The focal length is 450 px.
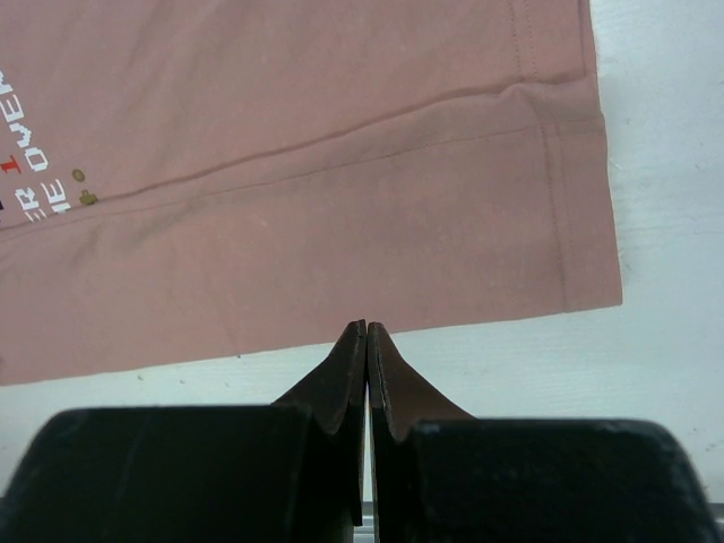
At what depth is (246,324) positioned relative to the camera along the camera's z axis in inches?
10.77

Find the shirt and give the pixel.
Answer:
(283, 204)

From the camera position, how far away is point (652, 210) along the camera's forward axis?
0.690 ft

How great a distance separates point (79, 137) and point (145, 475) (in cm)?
27.3

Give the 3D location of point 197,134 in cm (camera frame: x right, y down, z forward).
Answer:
(-9.1, -7.6, 23.3)

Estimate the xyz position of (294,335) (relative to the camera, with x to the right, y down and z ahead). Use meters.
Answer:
(-0.046, 0.035, 0.271)

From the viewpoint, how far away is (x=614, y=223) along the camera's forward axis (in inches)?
8.48

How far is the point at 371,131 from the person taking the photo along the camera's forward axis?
0.218m

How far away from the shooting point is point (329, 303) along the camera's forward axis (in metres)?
0.259

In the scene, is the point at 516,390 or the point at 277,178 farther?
the point at 516,390

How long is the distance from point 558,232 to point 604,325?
0.195 feet

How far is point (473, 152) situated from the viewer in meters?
0.214

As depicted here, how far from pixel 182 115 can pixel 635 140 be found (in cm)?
22.2

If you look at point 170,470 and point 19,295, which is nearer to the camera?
point 170,470

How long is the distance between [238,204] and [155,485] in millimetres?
228

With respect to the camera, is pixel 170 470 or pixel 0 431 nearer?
pixel 170 470

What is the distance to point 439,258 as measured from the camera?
23.8cm

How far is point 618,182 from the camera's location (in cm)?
20.8
